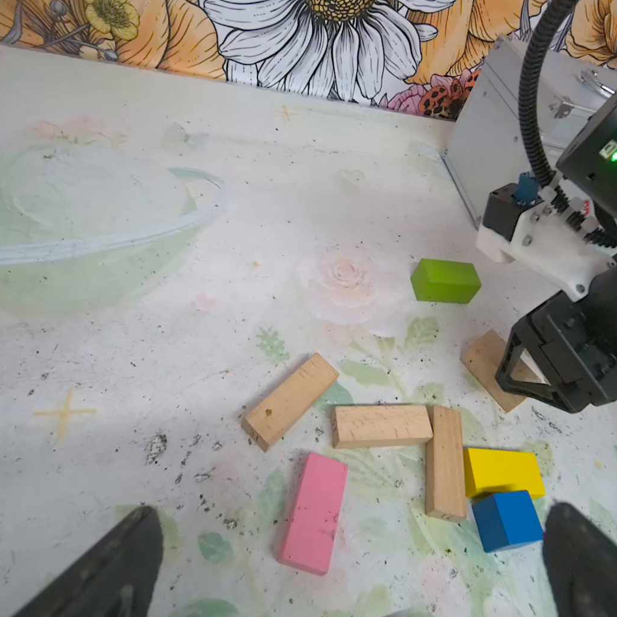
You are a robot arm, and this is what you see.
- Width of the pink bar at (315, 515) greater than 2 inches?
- Nope.
